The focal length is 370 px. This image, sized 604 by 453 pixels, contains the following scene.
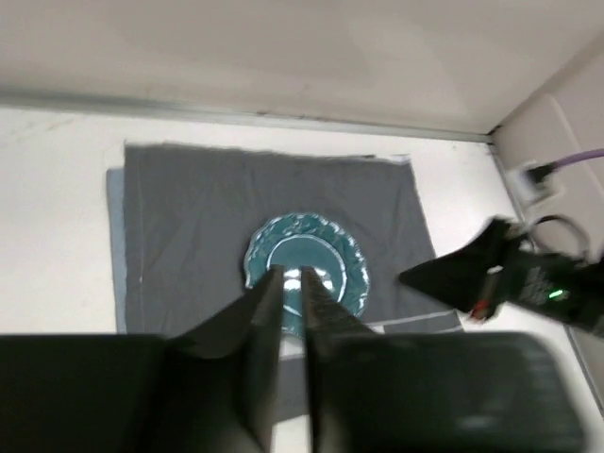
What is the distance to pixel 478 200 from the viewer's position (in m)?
0.81

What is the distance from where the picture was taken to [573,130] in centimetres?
77.8

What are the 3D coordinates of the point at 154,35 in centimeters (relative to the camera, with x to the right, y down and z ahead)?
(-21.0, -27.4, 51.0)

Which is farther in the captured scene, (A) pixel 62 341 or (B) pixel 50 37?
(B) pixel 50 37

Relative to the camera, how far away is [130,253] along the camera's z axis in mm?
502

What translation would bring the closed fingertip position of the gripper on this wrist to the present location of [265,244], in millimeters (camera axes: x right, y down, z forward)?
(-54, 4, 420)

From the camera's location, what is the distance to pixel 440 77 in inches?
28.10

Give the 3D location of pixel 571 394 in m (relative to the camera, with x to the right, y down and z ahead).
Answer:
(0.022, 0.013, 0.030)

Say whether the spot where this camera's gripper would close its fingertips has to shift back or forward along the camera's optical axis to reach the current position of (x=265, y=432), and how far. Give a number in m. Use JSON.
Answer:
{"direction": "back", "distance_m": 0.048}

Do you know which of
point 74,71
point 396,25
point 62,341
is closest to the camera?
point 62,341

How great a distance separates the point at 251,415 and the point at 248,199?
53.4cm

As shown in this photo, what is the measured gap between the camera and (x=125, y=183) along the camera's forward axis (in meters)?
0.54

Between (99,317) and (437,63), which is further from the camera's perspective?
(437,63)

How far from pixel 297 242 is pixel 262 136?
21.0cm

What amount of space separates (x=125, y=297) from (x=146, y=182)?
0.17 metres

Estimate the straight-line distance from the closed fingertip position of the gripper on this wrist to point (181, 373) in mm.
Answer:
106

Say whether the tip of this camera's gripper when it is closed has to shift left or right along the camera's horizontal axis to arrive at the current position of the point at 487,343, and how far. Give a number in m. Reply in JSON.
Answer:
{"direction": "right", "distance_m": 0.022}

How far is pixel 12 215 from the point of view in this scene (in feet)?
1.54

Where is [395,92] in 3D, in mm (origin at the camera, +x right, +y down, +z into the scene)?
(180, -277, 728)

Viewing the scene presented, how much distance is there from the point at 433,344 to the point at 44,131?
0.65m

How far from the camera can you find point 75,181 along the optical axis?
516 millimetres

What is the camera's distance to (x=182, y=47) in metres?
0.54

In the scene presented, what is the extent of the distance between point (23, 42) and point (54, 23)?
56 mm

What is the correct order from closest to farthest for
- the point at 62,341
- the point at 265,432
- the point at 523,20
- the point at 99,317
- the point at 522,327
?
the point at 62,341, the point at 265,432, the point at 99,317, the point at 523,20, the point at 522,327

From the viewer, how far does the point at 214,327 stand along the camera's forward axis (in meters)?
0.08

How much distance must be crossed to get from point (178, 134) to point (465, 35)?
1.691 feet

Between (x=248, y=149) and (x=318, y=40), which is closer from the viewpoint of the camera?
(x=318, y=40)
